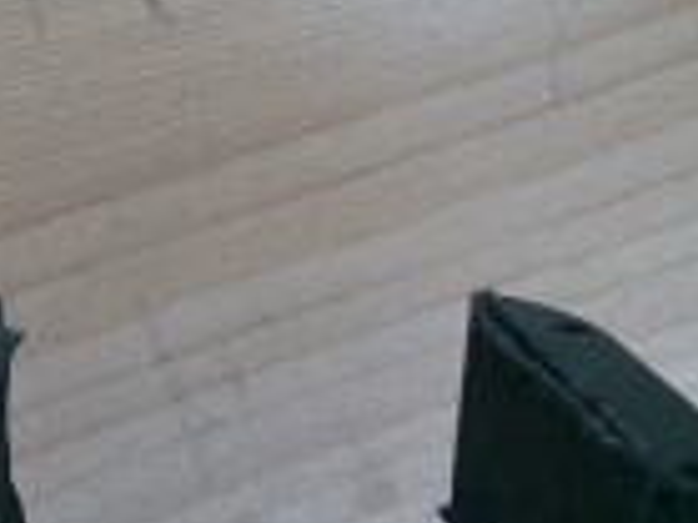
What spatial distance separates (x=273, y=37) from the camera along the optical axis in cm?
19.6

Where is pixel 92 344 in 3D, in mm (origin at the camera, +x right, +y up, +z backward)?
(-38, -12, -159)

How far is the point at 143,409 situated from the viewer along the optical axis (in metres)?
0.15

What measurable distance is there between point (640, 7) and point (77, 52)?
9.9cm

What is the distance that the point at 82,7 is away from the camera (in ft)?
0.65

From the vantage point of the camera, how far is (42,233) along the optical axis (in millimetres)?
169

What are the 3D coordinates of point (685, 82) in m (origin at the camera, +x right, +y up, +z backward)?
(0.054, 0.029, -0.199)

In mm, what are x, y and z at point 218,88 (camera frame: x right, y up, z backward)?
(-23, 30, -189)

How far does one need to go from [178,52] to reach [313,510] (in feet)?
0.28

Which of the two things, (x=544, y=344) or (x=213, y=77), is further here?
(x=213, y=77)

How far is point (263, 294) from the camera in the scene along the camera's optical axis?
6.59 inches

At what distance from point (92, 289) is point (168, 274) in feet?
0.04

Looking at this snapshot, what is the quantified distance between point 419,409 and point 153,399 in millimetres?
38

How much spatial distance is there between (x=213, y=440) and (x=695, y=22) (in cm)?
11.4

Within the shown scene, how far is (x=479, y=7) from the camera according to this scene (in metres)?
0.20

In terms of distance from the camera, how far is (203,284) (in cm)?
16.7

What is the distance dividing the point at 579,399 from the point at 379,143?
104 millimetres

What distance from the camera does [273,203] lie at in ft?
0.58

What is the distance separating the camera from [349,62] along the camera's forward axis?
0.639ft
